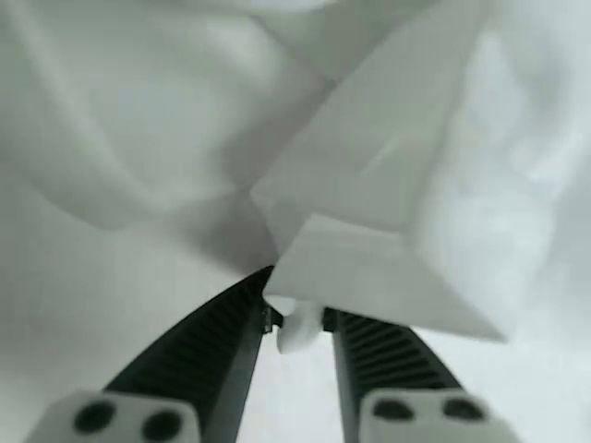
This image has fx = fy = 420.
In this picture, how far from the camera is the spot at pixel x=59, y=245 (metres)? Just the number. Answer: 0.123
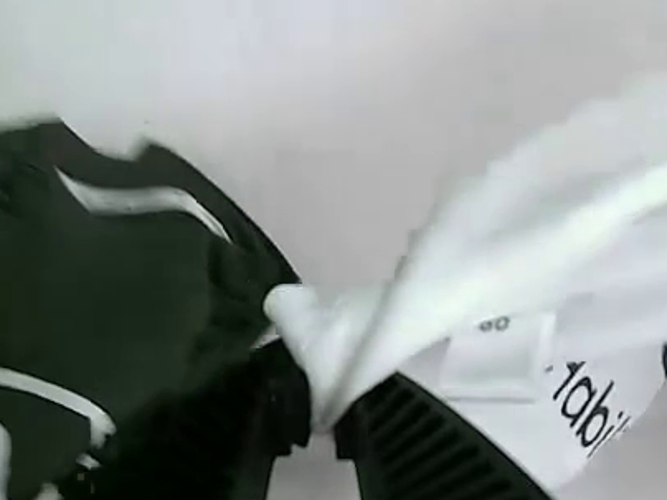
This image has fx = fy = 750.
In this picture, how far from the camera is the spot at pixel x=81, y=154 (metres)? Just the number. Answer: 0.296
